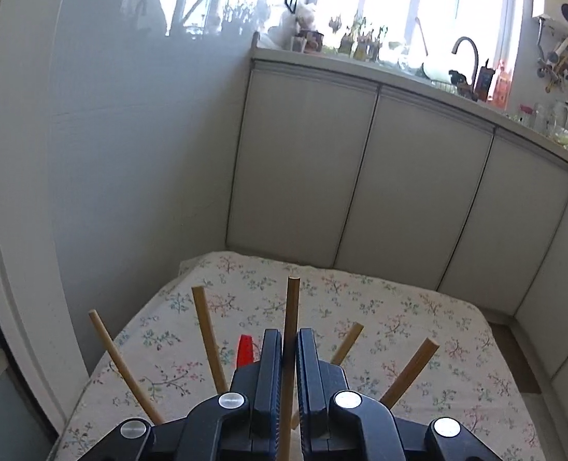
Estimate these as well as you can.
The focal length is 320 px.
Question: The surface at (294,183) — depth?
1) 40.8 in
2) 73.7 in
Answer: 1)

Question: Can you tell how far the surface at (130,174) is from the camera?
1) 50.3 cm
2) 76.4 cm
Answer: 1)

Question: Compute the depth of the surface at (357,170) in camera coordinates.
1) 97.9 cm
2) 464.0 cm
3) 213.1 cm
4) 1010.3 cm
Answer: 1)

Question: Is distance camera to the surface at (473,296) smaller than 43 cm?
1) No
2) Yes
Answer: 1)

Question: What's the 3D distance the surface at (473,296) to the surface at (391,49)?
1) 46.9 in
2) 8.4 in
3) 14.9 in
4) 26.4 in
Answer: 1)

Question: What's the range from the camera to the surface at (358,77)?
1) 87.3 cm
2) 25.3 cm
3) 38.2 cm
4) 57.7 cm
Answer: 1)

